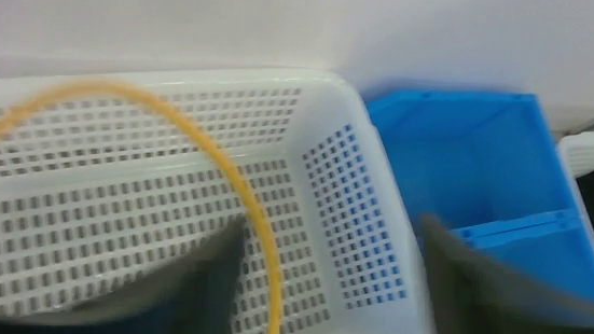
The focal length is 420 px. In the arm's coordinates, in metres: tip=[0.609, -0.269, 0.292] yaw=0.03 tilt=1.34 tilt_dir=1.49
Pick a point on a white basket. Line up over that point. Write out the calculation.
White basket: at (99, 192)
Going straight down, the gripper lands at: (207, 310)
Gap right in the picture ≈ -0.102 m
Gap up in the picture ≈ 0.091 m
Picture right, in the arm's axes = (cos(yaw), sin(yaw)) = (cos(0.03), sin(0.03)) = (1.000, 0.030)
Picture up, in the arm's axes = (-sin(yaw), cos(yaw)) = (-0.030, 1.000)
Move = gap right * picture right + gap up * picture up = -0.102 * (1.000, 0.030) + 0.091 * (-0.030, 1.000) = (-0.105, 0.088) m
Target = tip + move = (0.609, -0.269) + (-0.105, 0.088) = (0.504, -0.181) m
Distance to move = sqrt((-0.105)^2 + 0.088^2) = 0.137 m
Lined up to begin with (within 0.02 m)? 0.137 >= 0.02, so no
